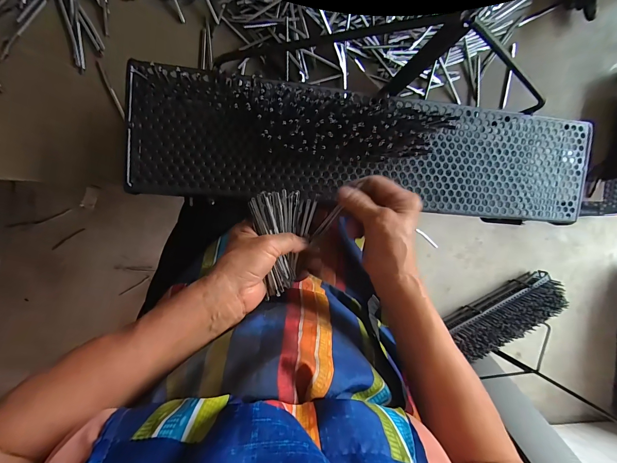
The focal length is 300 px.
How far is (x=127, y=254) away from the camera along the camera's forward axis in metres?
0.904

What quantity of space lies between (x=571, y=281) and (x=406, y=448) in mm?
1353

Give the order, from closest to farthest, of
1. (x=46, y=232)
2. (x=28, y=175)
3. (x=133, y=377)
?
(x=133, y=377) < (x=28, y=175) < (x=46, y=232)

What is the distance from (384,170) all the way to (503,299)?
0.932 m

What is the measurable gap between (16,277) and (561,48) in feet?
4.932

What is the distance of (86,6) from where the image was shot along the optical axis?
16.05 inches

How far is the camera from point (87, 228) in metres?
0.869

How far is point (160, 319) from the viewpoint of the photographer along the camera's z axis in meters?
0.272

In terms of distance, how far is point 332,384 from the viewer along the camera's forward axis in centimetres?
26.6

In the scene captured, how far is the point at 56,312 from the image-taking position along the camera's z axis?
33.72 inches

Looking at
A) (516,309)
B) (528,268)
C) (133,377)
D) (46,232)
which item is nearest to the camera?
(133,377)

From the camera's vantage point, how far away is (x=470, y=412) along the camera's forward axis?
11.52 inches

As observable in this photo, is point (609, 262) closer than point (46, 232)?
No

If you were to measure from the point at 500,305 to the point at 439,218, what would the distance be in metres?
0.356

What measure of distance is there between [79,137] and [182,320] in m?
0.330

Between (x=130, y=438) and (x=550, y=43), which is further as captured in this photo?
(x=550, y=43)

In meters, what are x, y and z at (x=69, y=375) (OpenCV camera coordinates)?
(-0.194, 0.117, 0.246)

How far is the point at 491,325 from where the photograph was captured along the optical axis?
99.2cm

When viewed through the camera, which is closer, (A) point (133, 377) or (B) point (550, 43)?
(A) point (133, 377)

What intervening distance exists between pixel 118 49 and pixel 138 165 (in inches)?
7.77

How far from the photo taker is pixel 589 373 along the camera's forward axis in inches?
47.97

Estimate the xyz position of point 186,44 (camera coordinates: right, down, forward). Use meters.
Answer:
(-0.174, -0.268, 0.433)

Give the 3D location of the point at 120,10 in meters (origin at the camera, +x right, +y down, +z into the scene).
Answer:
(-0.259, -0.304, 0.418)
